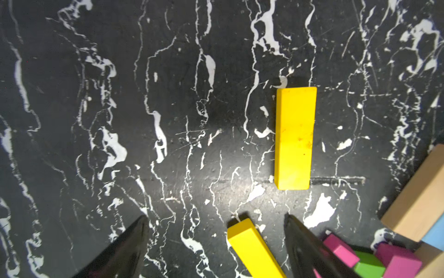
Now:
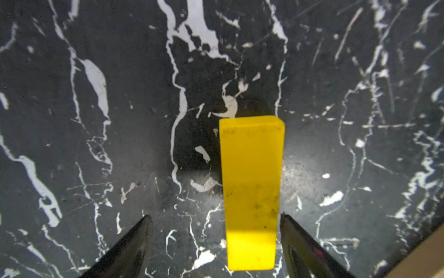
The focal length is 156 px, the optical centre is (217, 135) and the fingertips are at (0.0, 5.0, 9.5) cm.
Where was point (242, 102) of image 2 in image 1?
[290, 79]
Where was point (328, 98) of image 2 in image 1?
[339, 78]
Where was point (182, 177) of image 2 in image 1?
[250, 127]
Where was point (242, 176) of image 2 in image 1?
[292, 118]
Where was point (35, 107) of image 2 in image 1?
[172, 81]
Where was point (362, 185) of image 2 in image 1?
[363, 135]
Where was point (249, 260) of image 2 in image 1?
[292, 181]
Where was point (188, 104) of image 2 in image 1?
[259, 80]
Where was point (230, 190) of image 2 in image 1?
[284, 127]
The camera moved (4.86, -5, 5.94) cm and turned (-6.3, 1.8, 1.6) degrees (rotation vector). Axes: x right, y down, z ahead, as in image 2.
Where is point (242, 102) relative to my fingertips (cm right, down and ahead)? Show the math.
In image 1: (290, 79)
Lens distortion: small
Without the rotation = (290, 79) rotated by (6.3, -1.8, -1.6) degrees = (286, 58)
Disparity in x = 286 − 242 = 44 px
Pixels from centre = 286 − 217 = 69 px
Depth = (focal length × move right − pixels from centre × move ahead) / disparity = (156 × 4.86 − 69 × 5.94) / 44 = (758.16 − 409.86) / 44 = 348.3 / 44 = 7.9 cm
Right of the camera = (x − centre x) × depth / focal length = (242 − 217) × 7.9 / 156 = 1.3 cm
Down from the camera = (y − centre y) × depth / focal length = (102 − 135) × 7.9 / 156 = -1.7 cm
Offset = (right, down, depth) − fingertips = (1.3, -1.7, 7.9) − (0.0, 5.0, 9.5) = (1.3, -6.7, -1.6) cm
If I closed now, would that point be between the fingertips? no
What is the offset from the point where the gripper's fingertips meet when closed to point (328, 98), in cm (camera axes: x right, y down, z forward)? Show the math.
In image 1: (339, 78)
Lens distortion: small
Without the rotation = (339, 78) rotated by (6.3, -1.8, -1.6) degrees = (335, 56)
Disparity in y = 56 − 98 = -42 px
Pixels from centre = 56 − 135 = -79 px
Depth = (focal length × move down − pixels from centre × move ahead) / disparity = (156 × (-5) − (-79) × 5.94) / (-42) = (-780 − (-469.26)) / (-42) = -310.74 / (-42) = 7.4 cm
Right of the camera = (x − centre x) × depth / focal length = (328 − 217) × 7.4 / 156 = 5.3 cm
Down from the camera = (y − centre y) × depth / focal length = (98 − 135) × 7.4 / 156 = -1.8 cm
Offset = (right, down, depth) − fingertips = (5.3, -1.8, 7.4) − (0.0, 5.0, 9.5) = (5.3, -6.8, -2.1) cm
If I closed now, would that point be between the fingertips? no
